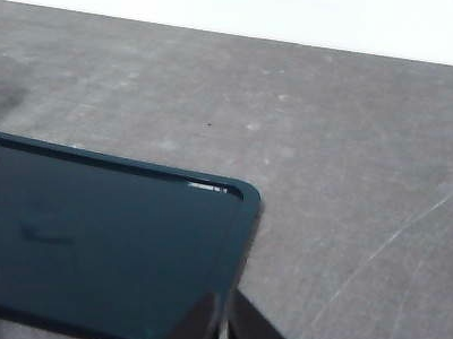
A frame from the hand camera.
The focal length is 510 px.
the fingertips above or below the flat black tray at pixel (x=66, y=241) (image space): below
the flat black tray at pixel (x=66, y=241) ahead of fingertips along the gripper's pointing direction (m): 0.180
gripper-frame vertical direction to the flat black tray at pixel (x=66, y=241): down
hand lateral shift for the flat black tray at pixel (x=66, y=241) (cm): 9.7 to the left
